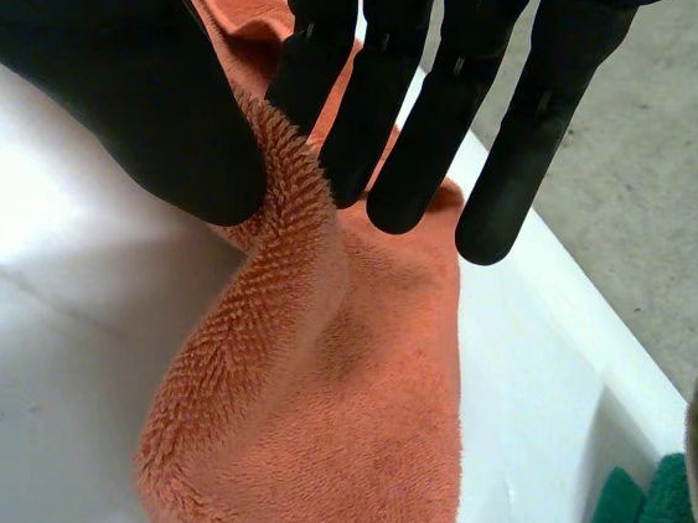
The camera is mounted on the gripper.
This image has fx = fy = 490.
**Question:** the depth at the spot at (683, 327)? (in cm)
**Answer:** around 46.1 centimeters

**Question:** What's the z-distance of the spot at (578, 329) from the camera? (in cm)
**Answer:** around 38.3 centimeters

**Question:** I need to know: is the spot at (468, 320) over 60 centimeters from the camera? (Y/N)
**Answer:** N

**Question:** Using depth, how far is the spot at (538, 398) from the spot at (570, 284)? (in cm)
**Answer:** around 19.0 centimeters

